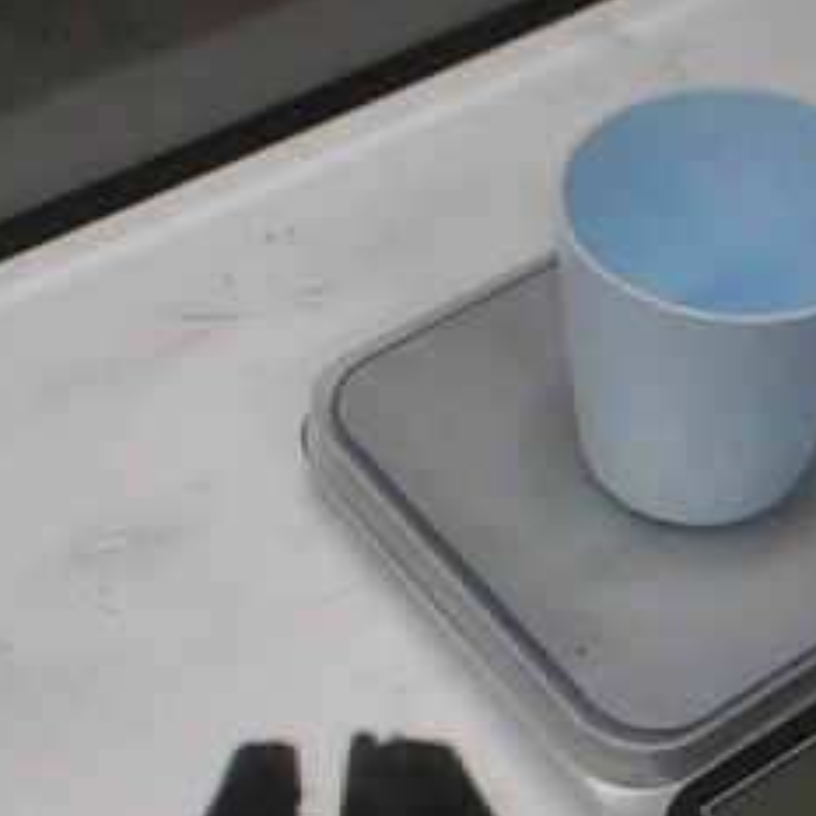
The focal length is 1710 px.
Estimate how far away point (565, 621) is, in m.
0.404
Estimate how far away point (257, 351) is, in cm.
52.4
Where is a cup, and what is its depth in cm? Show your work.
Location: (737, 222)
Edge pixels: (733, 92), (733, 520)
Size in pixels = 520 − 92 = 428 px
Real size ≈ 10.0 cm
Depth = focal length × real size ÷ size in pixels = 1710 × 10.0 ÷ 428 = 40.0 cm
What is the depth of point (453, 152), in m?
0.579
